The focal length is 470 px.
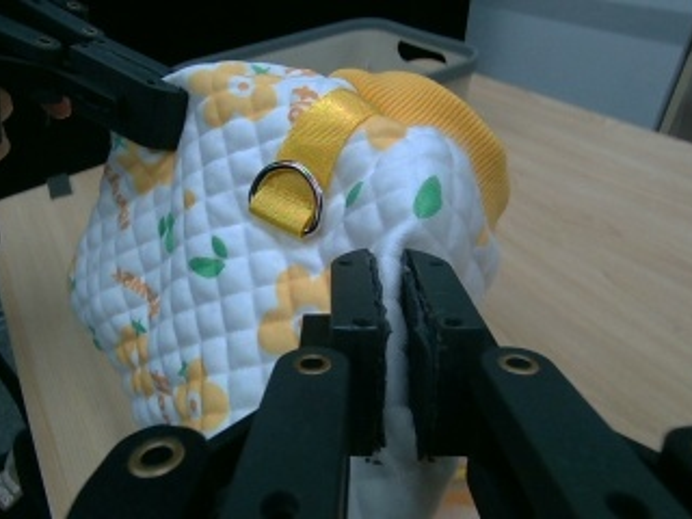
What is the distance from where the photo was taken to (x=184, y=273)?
0.461 feet

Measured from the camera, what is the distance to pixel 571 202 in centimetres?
39.8

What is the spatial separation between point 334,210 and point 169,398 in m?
0.075

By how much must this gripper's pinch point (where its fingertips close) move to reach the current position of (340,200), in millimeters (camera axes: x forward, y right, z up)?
(4, -10, 21)

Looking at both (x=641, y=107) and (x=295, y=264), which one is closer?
(x=295, y=264)

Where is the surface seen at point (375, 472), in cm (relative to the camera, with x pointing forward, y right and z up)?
(8.7, 0.5, -3.9)

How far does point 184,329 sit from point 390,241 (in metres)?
0.068

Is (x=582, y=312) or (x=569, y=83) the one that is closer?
(x=582, y=312)

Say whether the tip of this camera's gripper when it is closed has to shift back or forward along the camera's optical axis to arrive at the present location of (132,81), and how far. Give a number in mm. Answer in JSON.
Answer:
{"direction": "forward", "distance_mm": 38}

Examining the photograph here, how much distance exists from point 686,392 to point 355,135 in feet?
0.829

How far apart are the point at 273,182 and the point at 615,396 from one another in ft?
0.765

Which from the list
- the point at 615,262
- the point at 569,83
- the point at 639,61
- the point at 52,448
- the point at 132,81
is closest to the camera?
the point at 132,81

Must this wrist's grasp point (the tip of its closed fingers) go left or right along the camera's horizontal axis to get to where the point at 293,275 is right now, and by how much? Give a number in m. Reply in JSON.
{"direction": "left", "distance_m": 0.022}

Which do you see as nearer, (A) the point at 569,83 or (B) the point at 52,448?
(B) the point at 52,448

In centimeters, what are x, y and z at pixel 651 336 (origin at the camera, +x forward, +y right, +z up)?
(28.6, 18.7, -4.7)

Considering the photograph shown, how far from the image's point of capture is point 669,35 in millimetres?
1157

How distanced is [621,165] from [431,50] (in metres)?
0.219

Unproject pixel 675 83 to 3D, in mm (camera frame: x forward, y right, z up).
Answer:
(1196, 845, 452)

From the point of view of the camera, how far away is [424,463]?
8.7 centimetres

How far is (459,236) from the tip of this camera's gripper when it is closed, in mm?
23

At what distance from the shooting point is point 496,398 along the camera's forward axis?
2.37 inches

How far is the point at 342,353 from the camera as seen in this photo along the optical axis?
74 mm

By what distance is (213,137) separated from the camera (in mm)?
145

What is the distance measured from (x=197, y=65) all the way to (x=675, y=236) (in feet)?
1.196

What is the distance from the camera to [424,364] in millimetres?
77

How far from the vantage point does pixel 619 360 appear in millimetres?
275

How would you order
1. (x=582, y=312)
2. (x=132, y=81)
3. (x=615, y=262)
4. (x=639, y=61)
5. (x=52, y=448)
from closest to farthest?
1. (x=132, y=81)
2. (x=52, y=448)
3. (x=582, y=312)
4. (x=615, y=262)
5. (x=639, y=61)
